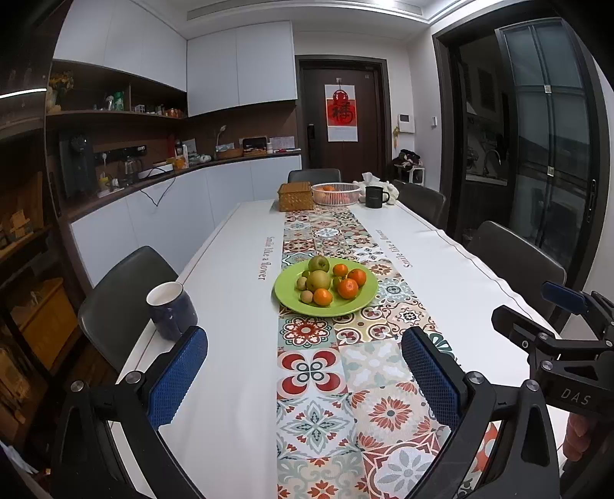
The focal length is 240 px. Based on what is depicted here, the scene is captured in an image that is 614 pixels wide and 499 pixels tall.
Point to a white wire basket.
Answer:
[336, 188]

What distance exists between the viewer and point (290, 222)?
3.059ft

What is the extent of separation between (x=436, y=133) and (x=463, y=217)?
84.5 cm

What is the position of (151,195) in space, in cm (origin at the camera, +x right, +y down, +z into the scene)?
(-87.5, -37.2, 110.9)

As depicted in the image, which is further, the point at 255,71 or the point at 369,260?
the point at 255,71

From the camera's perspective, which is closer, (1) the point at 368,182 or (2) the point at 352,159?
(1) the point at 368,182

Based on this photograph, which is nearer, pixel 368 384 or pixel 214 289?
pixel 368 384

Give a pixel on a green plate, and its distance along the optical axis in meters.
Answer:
(363, 303), 0.427 meters

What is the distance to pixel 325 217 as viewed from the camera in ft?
3.15

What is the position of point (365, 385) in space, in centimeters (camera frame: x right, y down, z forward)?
(8.6, 17.6, 29.3)

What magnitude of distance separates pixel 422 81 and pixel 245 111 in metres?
1.80

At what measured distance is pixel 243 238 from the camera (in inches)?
32.04

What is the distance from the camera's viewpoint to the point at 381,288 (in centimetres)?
50.0

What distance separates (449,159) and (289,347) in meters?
2.09

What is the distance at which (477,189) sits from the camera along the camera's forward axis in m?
1.78

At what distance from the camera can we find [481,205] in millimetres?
1870

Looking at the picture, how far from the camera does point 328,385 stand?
0.30 metres

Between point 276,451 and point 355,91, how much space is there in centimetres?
283.1

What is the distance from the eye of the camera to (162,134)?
1.72 metres
